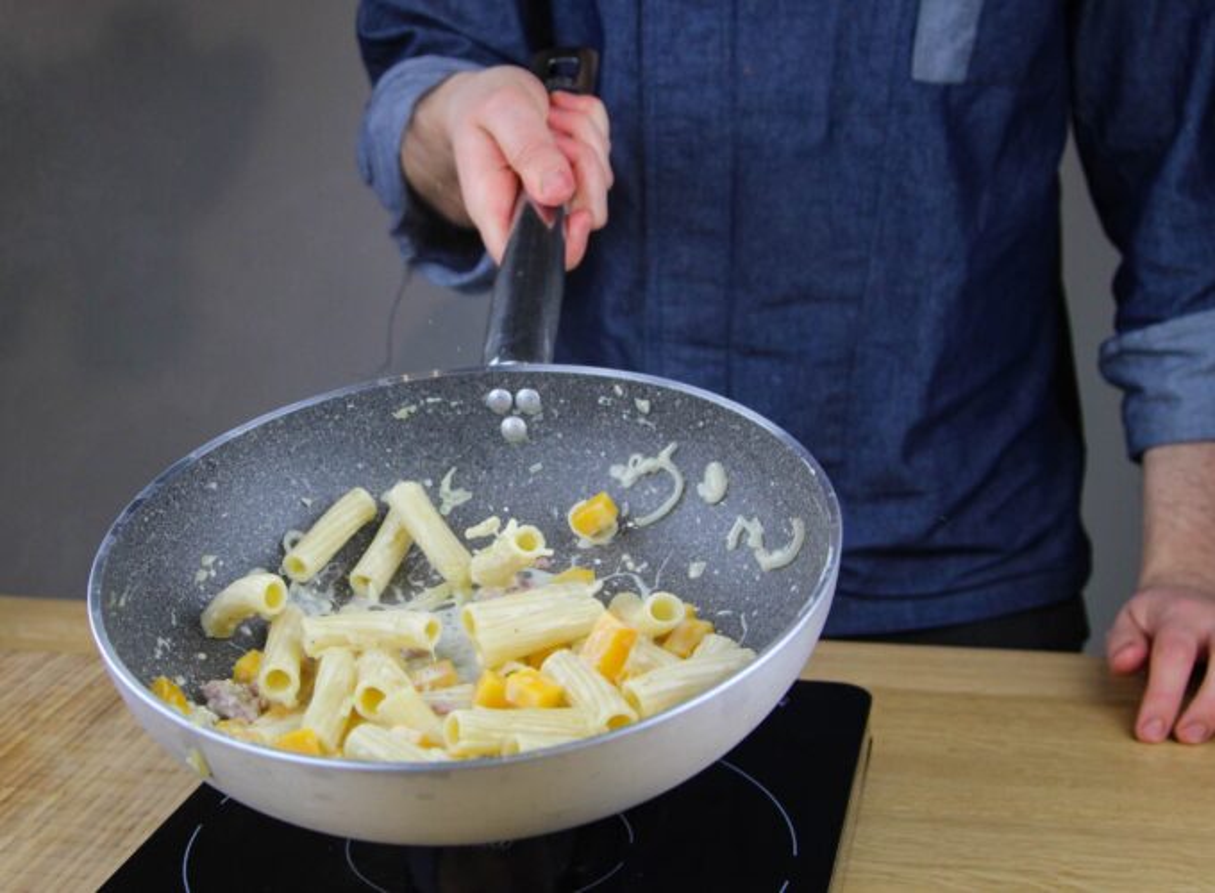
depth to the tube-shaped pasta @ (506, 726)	82.9 centimetres.
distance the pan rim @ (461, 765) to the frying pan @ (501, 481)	28.0 centimetres.
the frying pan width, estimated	29.7 centimetres.
